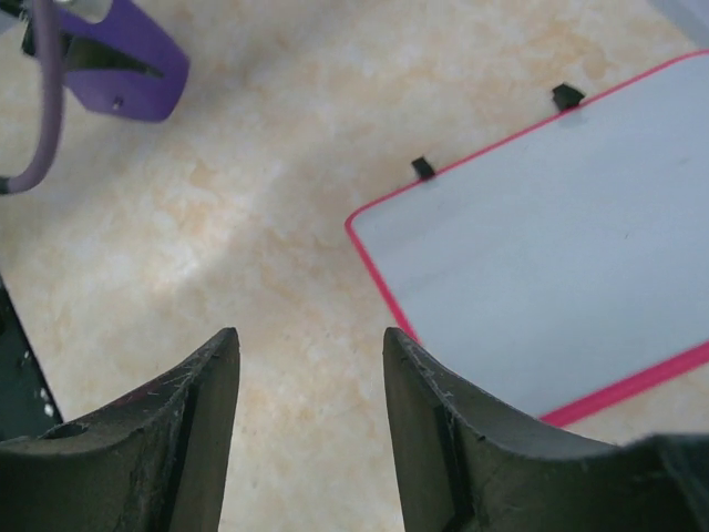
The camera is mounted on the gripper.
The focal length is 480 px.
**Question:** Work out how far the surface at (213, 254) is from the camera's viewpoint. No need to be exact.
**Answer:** 470 millimetres.

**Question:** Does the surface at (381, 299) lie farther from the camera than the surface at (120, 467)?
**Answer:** Yes.

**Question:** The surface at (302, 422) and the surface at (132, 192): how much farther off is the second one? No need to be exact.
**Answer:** 68 millimetres.

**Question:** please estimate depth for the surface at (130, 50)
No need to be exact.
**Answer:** 449 millimetres.

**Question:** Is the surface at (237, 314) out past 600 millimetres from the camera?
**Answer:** No.

